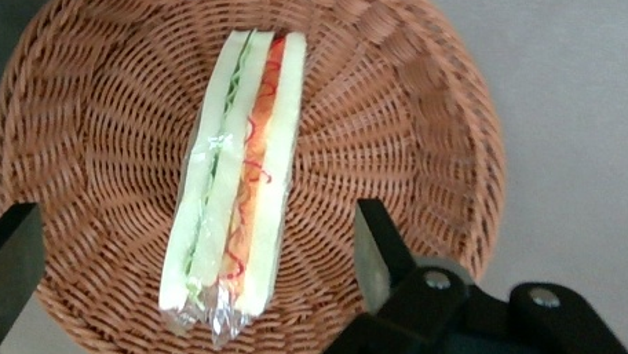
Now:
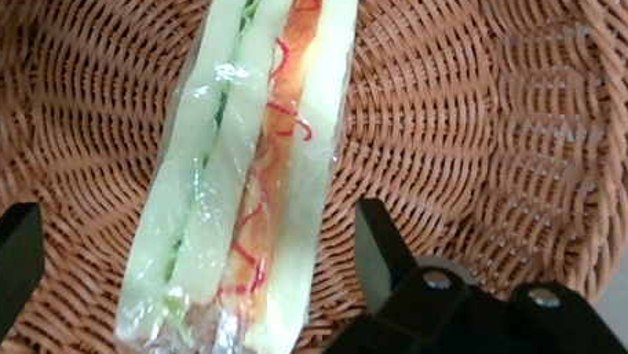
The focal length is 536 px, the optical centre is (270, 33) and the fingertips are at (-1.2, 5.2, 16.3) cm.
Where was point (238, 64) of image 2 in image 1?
[224, 136]
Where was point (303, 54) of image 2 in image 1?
[265, 127]
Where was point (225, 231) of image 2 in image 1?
[220, 243]
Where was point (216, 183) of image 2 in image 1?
[213, 214]
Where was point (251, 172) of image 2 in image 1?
[234, 206]
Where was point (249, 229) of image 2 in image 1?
[234, 241]
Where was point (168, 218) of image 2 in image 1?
[186, 237]
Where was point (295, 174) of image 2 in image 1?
[261, 205]
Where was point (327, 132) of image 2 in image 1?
[281, 176]
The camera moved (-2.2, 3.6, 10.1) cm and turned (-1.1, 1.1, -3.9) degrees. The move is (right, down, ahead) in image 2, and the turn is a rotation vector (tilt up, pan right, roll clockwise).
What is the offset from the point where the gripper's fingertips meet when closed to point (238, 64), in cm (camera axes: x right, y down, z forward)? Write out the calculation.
Match in image 1: (224, 136)
Lens distortion: small
Corrected for the turn = (224, 136) rotated by (1.1, -1.1, 3.9) degrees = (207, 122)
Shift in y = 122 - 64 = 58 px
Pixels from centre = 122 - 33 = 89 px
Depth = (focal length * move down - pixels from centre * move ahead) / shift = (536 * 3.6 - 89 * 10.1) / 58 = (1929.6 - 898.9) / 58 = 1030.7 / 58 = 17.8 cm
Right of the camera = (x - centre x) * depth / focal length = (238 - 270) * 17.8 / 536 = -1.1 cm
Down from the camera = (y - centre y) * depth / focal length = (64 - 33) * 17.8 / 536 = 1.0 cm
Offset = (right, down, depth) - fingertips = (-1.1, 1.0, 17.8) - (-1.2, 5.2, 16.3) = (0.1, -4.2, 1.5) cm
Between the fingers? no
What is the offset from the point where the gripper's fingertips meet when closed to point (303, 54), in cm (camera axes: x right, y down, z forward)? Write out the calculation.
Match in image 1: (265, 127)
Lens distortion: small
Corrected for the turn = (265, 127) rotated by (1.1, -1.1, 3.9) degrees = (249, 116)
Shift in y = 116 - 54 = 62 px
Pixels from centre = 116 - 33 = 83 px
Depth = (focal length * move down - pixels from centre * move ahead) / shift = (536 * 3.6 - 83 * 10.1) / 62 = (1929.6 - 838.3) / 62 = 1091.3 / 62 = 17.6 cm
Right of the camera = (x - centre x) * depth / focal length = (303 - 270) * 17.6 / 536 = 1.1 cm
Down from the camera = (y - centre y) * depth / focal length = (54 - 33) * 17.6 / 536 = 0.7 cm
Offset = (right, down, depth) - fingertips = (1.1, 0.7, 17.6) - (-1.2, 5.2, 16.3) = (2.3, -4.5, 1.3) cm
Between the fingers? no
